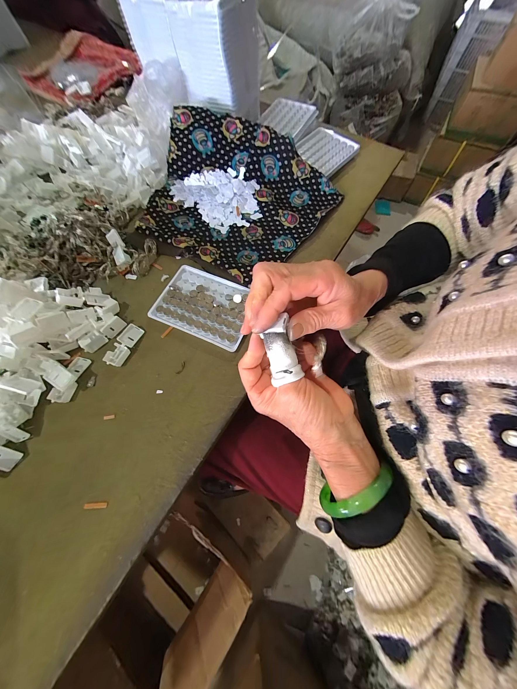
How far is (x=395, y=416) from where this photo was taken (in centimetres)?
19.8

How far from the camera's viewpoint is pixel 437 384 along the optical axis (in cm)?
15.9

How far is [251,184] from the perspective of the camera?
37.1cm

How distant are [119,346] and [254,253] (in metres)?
0.228

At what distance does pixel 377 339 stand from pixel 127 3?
593 mm

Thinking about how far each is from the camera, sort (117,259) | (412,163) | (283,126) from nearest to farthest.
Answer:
(117,259) < (283,126) < (412,163)

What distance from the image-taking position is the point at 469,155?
45.34 inches

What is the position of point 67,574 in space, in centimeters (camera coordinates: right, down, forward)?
(-17.2, 20.7, 19.8)

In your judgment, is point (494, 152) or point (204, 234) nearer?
point (204, 234)

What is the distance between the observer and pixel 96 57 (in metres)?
0.557

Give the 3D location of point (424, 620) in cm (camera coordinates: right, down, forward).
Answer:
(11.8, 19.5, 15.5)

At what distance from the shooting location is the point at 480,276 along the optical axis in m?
0.163

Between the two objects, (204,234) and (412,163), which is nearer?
(204,234)

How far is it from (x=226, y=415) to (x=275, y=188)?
1.233 ft

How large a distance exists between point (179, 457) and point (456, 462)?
0.236 meters

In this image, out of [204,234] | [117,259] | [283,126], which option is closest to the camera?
[117,259]

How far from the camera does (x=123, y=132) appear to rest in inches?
15.45

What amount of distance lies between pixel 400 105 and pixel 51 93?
1446 millimetres

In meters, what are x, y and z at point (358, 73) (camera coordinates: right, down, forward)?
(0.482, -1.309, 1.061)

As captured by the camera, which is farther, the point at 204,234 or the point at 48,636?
the point at 204,234

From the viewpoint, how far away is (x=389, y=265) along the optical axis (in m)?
0.252

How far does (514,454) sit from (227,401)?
0.222 meters

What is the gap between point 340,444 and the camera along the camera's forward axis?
0.188 meters
